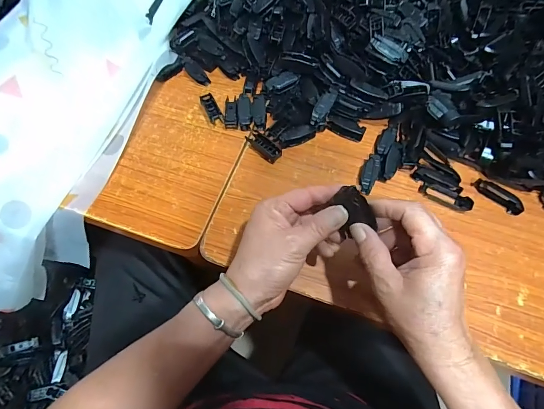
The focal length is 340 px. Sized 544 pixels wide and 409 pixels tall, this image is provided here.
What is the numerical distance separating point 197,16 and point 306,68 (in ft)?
0.613

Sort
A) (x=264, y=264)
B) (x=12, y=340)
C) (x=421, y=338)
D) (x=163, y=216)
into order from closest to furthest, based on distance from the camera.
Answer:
(x=421, y=338)
(x=264, y=264)
(x=163, y=216)
(x=12, y=340)

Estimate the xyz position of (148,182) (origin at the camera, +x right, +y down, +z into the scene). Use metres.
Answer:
(-0.149, -0.026, 0.415)

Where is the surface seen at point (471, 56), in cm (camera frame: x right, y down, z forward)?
(25.6, -19.0, 44.2)

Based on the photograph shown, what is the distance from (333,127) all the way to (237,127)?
12.2 centimetres

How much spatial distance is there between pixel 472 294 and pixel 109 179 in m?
0.426

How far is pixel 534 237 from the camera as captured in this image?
1.251ft

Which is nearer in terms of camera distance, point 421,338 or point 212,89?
point 421,338

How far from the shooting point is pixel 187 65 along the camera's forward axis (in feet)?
1.563

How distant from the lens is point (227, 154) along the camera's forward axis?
1.408 feet

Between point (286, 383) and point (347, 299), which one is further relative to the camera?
point (286, 383)

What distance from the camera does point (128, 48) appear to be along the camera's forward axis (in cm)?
48.9

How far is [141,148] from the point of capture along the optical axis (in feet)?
1.432

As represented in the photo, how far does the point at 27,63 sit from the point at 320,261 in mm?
407

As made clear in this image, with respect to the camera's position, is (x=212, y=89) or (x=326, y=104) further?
(x=212, y=89)

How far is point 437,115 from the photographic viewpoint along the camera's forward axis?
1.371 ft

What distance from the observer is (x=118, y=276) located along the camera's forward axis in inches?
19.50

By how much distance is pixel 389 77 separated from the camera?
42.1 cm

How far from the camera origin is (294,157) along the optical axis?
0.425 m

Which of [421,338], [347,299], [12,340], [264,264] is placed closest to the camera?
[421,338]

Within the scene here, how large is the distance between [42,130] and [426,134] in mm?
471

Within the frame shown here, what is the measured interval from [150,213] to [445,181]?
346 millimetres

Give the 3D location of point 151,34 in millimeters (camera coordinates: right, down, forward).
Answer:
(-164, -231, 468)
